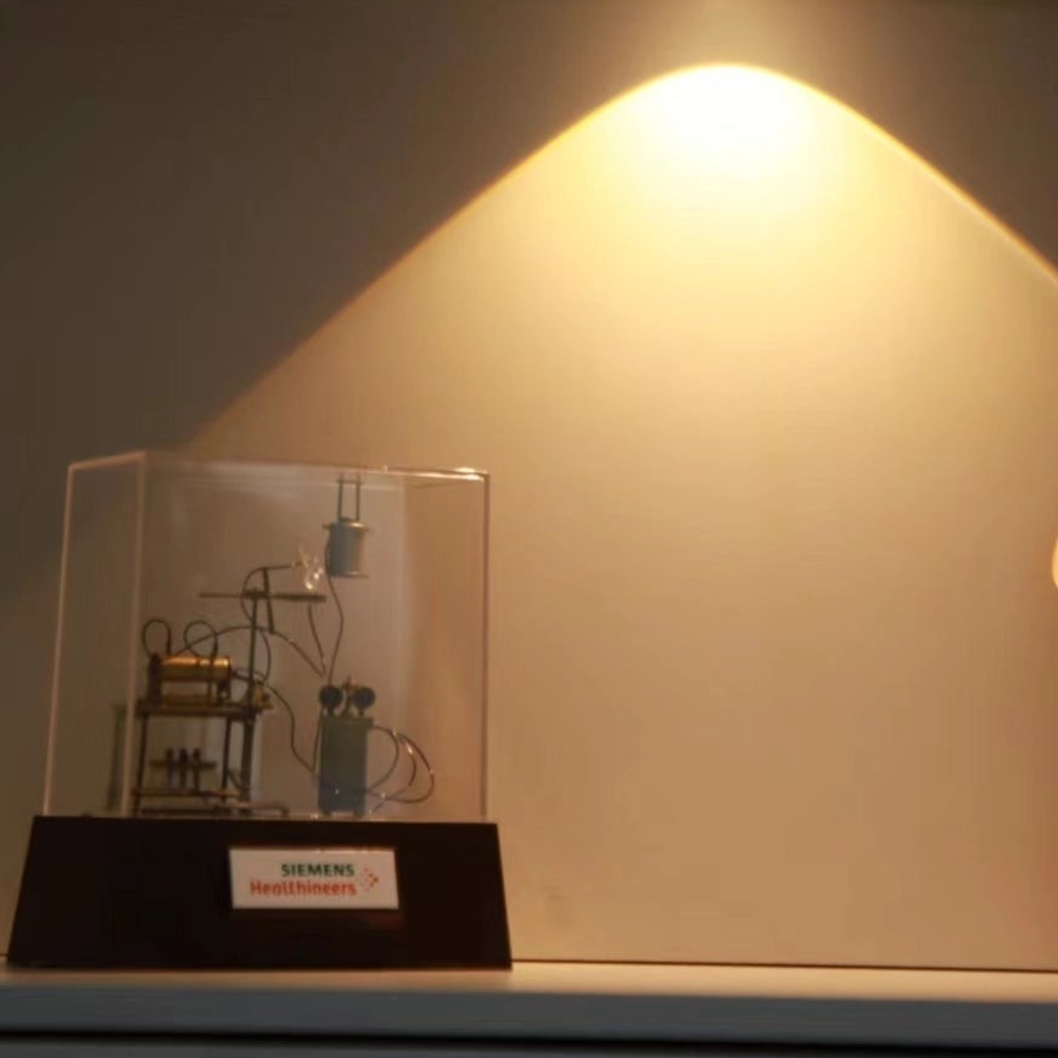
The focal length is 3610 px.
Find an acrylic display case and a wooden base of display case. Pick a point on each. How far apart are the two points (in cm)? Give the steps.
Acrylic display case: at (263, 720), depth ≈ 108.8 cm
Wooden base of display case: at (259, 895), depth ≈ 103.5 cm
Gap in the image plane ≈ 4.4 cm
Depth gap = 108.8 - 103.5 = 5.3 cm
Distance = √(gap in the image plane² + depth gap²) = √(4.4² + 5.3²) = 6.9 cm
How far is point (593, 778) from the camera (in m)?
1.178
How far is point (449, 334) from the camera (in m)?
1.204
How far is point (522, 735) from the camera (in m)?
1.179
